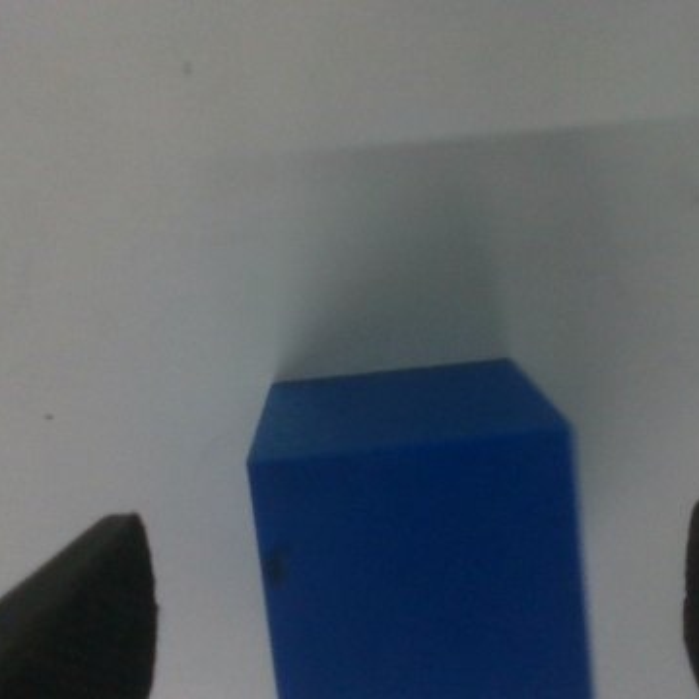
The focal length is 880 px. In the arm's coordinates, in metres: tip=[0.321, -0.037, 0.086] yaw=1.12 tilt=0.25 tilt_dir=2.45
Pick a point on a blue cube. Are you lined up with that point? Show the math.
Blue cube: pixel (418, 525)
Where the gripper would land: (427, 536)
Gap right in the image ≈ -0.001 m
Gap up in the image ≈ 0.002 m
Image right, in the arm's axes = (cos(yaw), sin(yaw)) = (cos(1.12), sin(1.12)) = (0.436, 0.900)
Image up, in the arm's axes = (-sin(yaw), cos(yaw)) = (-0.900, 0.436)
Move = gap right * image right + gap up * image up = -0.001 * (0.436, 0.900) + 0.002 * (-0.900, 0.436) = (-0.002, 0.000) m
New position = tip + move = (0.321, -0.037) + (-0.002, 0.000) = (0.319, -0.037) m
Length of the move = sqrt((-0.002)^2 + 0.000^2) = 0.002 m
Lined up (within 0.02 m)? 0.002 < 0.02, so yes
